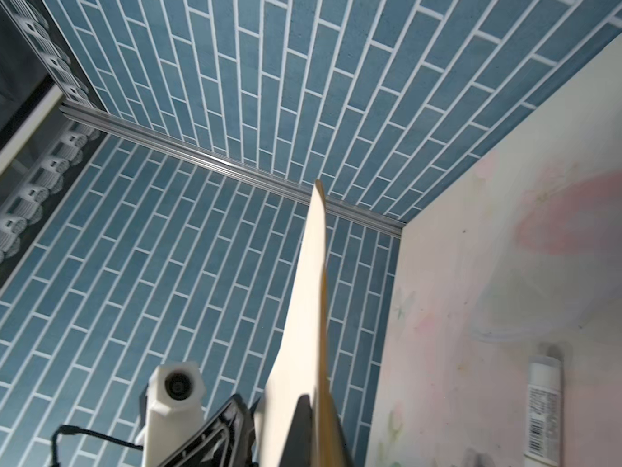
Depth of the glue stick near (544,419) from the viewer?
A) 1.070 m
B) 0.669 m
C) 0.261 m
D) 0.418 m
C) 0.261 m
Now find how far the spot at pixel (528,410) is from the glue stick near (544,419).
0.014 m
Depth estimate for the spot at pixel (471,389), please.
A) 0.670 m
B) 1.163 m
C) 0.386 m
C) 0.386 m
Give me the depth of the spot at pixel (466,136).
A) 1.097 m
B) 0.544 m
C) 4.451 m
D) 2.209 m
B) 0.544 m
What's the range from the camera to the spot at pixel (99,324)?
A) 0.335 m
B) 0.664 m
B) 0.664 m
